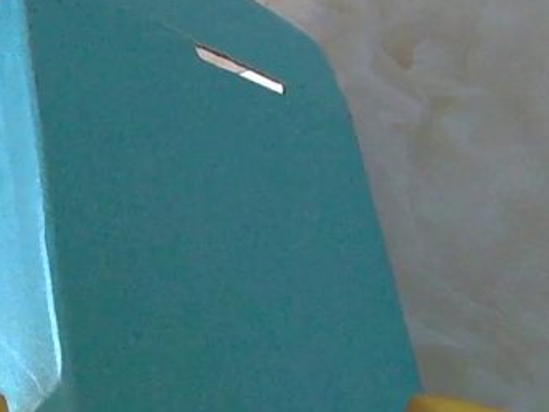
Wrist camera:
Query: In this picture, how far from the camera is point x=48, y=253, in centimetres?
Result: 8.5 centimetres.
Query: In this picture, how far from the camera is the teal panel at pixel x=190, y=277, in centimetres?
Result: 10.4 centimetres.
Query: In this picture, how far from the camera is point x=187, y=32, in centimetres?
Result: 13.0 centimetres.
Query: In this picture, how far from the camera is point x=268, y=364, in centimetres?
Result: 11.4 centimetres.
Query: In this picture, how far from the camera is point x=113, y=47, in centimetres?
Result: 10.7 centimetres.
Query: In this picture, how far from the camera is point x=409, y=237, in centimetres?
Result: 19.5 centimetres.
